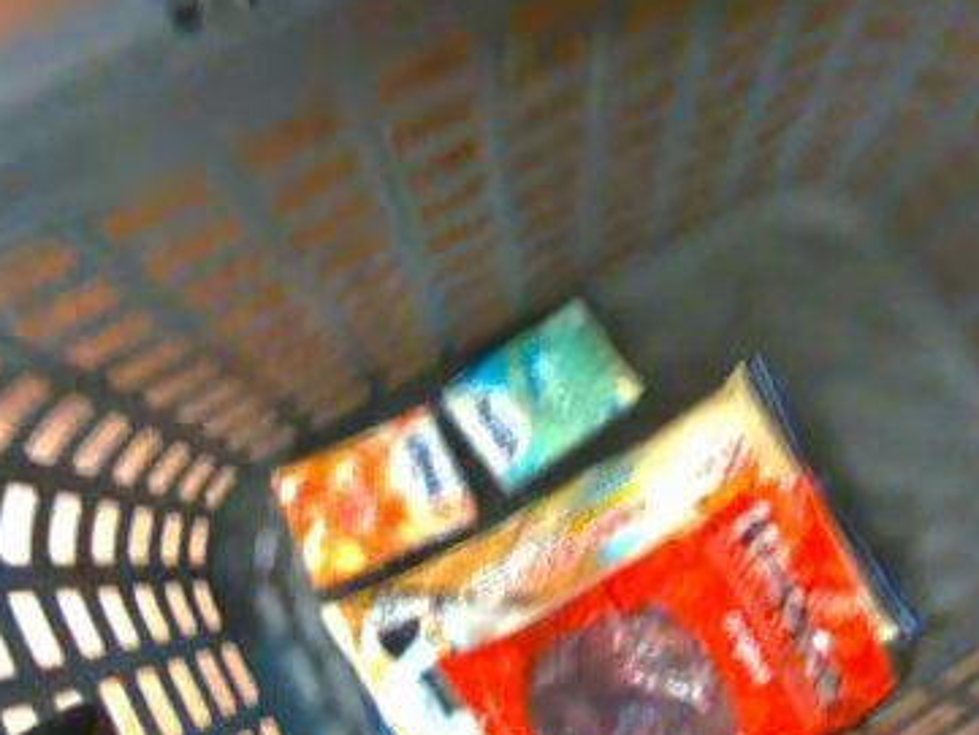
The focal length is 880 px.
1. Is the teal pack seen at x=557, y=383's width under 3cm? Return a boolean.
False
